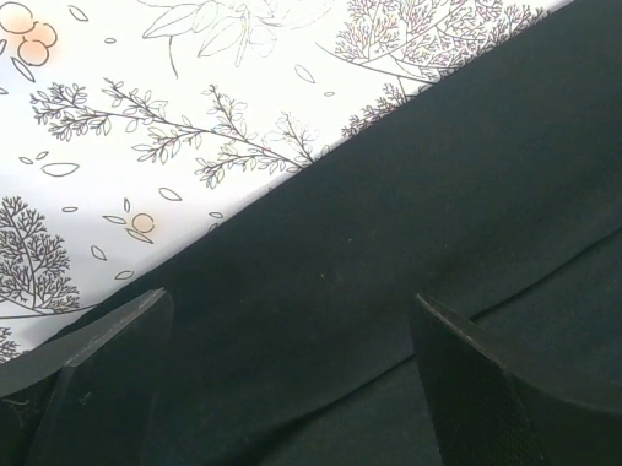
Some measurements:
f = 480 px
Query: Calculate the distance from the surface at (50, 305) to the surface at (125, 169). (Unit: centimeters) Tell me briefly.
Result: Looks like 5.8 cm.
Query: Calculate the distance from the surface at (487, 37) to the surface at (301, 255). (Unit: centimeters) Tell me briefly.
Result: Looks like 10.5 cm.
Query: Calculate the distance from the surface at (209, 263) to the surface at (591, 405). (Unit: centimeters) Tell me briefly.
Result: Looks like 13.5 cm.
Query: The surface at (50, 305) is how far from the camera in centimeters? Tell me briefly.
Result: It's about 16.9 cm away.
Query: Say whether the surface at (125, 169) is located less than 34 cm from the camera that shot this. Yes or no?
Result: Yes
